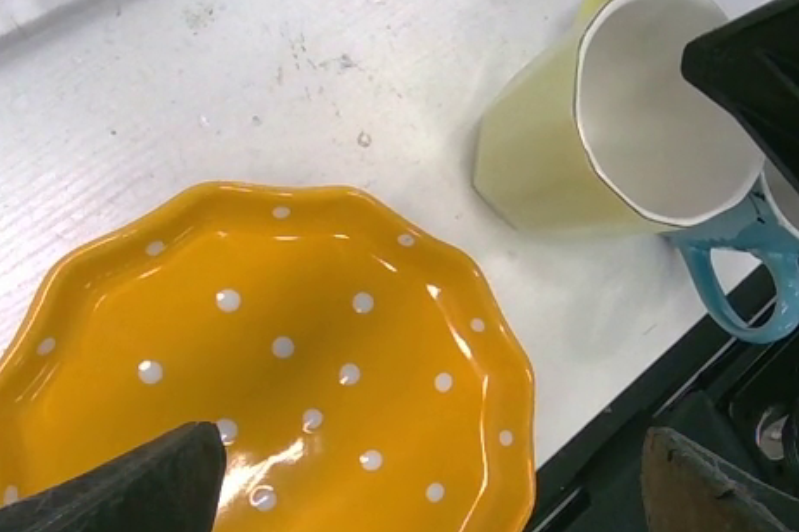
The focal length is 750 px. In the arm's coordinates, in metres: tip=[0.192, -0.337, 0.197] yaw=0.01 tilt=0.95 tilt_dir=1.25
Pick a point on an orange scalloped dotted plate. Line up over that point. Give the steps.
Orange scalloped dotted plate: at (268, 315)
Going straight down, the gripper lands at: (291, 398)
Offset right in the picture ~ -0.008 m
Offset up in the picture ~ 0.031 m
Picture right, in the arm's axes = (cos(yaw), sin(yaw)) = (cos(0.01), sin(0.01)) = (1.000, 0.010)
Picture up, in the arm's axes = (-sin(yaw), cos(yaw)) = (-0.010, 1.000)
Move = offset right * picture right + offset up * picture up = -0.008 * (1.000, 0.010) + 0.031 * (-0.010, 1.000) = (-0.008, 0.031) m
Target = tip + move = (0.192, -0.337) + (-0.008, 0.031) = (0.184, -0.306) m
Distance to move = sqrt((-0.008)**2 + 0.031**2) = 0.032 m
Lined up before the move (within 0.02 m)? 0.032 >= 0.02, so no
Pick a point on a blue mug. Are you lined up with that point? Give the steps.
Blue mug: at (773, 225)
Going straight down, the gripper lands at: (291, 398)
Offset right in the picture ~ 0.179 m
Offset up in the picture ~ 0.068 m
Picture right, in the arm's axes = (cos(yaw), sin(yaw)) = (cos(0.01), sin(0.01)) = (1.000, 0.010)
Picture up, in the arm's axes = (-sin(yaw), cos(yaw)) = (-0.010, 1.000)
Move = offset right * picture right + offset up * picture up = 0.179 * (1.000, 0.010) + 0.068 * (-0.010, 1.000) = (0.178, 0.070) m
Target = tip + move = (0.192, -0.337) + (0.178, 0.070) = (0.370, -0.267) m
Distance to move = sqrt(0.178**2 + 0.070**2) = 0.191 m
Lined up (within 0.02 m)? 0.191 >= 0.02, so no
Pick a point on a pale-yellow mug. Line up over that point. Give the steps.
Pale-yellow mug: at (614, 154)
Going straight down, the gripper lands at: (291, 398)
Offset right in the picture ~ 0.102 m
Offset up in the picture ~ 0.087 m
Picture right, in the arm's axes = (cos(yaw), sin(yaw)) = (cos(0.01), sin(0.01)) = (1.000, 0.010)
Picture up, in the arm's axes = (-sin(yaw), cos(yaw)) = (-0.010, 1.000)
Move = offset right * picture right + offset up * picture up = 0.102 * (1.000, 0.010) + 0.087 * (-0.010, 1.000) = (0.101, 0.088) m
Target = tip + move = (0.192, -0.337) + (0.101, 0.088) = (0.293, -0.249) m
Distance to move = sqrt(0.101**2 + 0.088**2) = 0.134 m
Lined up before the move (within 0.02 m)? 0.134 >= 0.02, so no
